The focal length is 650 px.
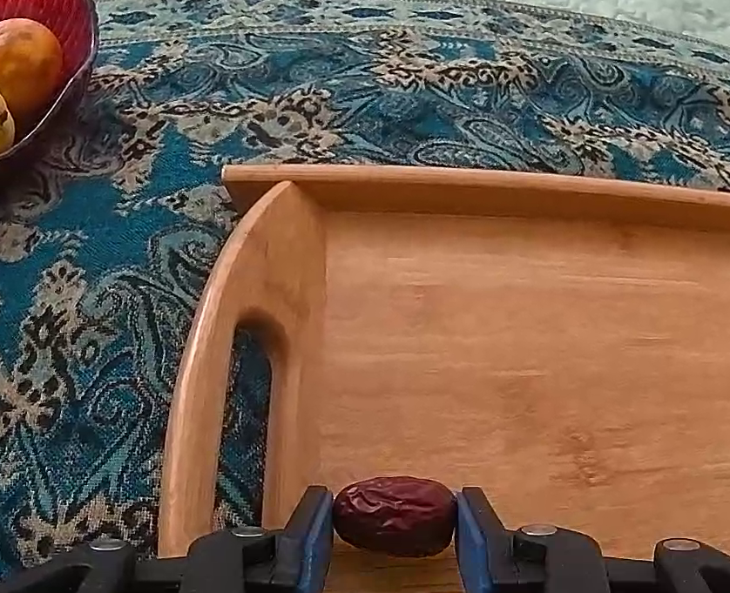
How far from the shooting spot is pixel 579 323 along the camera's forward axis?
0.229 m

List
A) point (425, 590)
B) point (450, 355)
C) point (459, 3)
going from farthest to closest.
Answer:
point (459, 3) > point (450, 355) > point (425, 590)

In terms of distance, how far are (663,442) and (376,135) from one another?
202 mm

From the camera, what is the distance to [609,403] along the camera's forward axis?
0.205m

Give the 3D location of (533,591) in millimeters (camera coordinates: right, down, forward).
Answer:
(26, 45, 91)

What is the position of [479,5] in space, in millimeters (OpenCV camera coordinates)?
(86, -229, 468)

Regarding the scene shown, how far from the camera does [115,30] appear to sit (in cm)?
42.6

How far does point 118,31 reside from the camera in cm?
42.4

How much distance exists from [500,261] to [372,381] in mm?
77

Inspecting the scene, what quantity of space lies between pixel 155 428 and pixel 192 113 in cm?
19.6

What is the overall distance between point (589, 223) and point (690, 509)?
0.134 metres

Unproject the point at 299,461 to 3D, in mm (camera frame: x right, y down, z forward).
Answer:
(-19, 47, 180)

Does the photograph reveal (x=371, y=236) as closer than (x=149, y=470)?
No

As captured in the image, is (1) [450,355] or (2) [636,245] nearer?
(1) [450,355]

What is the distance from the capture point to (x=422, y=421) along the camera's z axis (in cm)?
19.8

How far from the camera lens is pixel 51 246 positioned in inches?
10.07

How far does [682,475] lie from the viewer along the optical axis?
185mm

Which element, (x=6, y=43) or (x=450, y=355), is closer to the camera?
(x=450, y=355)

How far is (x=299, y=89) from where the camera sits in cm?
35.0

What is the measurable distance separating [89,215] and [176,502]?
17.5cm

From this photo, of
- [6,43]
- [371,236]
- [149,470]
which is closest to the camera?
[149,470]

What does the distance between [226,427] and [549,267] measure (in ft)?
0.449

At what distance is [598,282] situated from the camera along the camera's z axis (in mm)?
245
